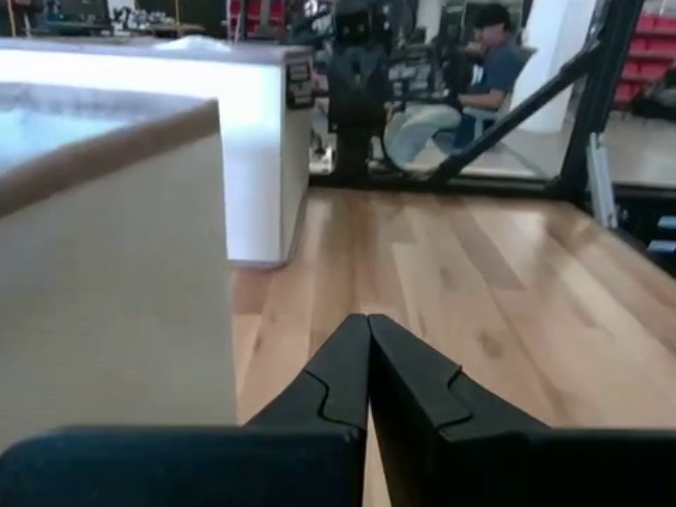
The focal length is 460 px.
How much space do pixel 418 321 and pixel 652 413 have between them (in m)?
0.187

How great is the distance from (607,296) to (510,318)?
0.437ft

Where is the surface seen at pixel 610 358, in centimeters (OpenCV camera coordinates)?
(23.1, 8.9, 38.7)

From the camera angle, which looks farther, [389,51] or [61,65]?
[389,51]

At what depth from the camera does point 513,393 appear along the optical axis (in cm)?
34.2

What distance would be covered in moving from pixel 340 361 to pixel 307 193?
65.5 centimetres

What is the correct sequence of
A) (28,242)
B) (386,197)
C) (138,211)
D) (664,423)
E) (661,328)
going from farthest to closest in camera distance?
(386,197) → (661,328) → (664,423) → (138,211) → (28,242)

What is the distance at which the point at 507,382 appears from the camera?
0.352 meters

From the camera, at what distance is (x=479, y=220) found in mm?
667

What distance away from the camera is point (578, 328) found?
1.389 ft

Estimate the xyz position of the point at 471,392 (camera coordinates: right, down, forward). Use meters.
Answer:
(0.020, 0.020, 0.067)

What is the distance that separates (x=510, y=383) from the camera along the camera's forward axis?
0.352 meters

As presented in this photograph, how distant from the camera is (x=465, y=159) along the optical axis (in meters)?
0.751

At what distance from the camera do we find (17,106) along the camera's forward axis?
0.607 feet

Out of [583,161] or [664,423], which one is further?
[583,161]

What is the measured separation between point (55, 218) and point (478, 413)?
96 millimetres

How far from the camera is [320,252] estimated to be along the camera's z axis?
1.755 feet
